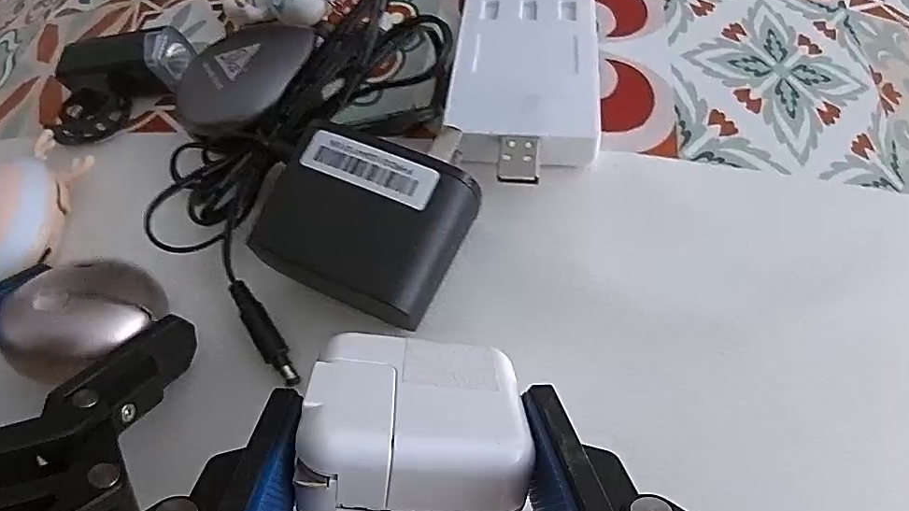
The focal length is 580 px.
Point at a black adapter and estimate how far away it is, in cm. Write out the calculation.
Location: (368, 222)
Opposite edges: (279, 174), (452, 261)
Size in pixels = sqrt((452 - 279)**2 + (261 - 174)**2) = 194 px
Real size ~ 5.3 cm
Depth = focal length * real size / size in pixels = 580 * 5.3 / 194 = 15.8 cm
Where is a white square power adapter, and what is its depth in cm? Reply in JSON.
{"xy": [524, 83], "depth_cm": 17.5}
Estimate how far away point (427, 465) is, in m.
0.093
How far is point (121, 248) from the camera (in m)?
0.202
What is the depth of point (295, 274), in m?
0.159
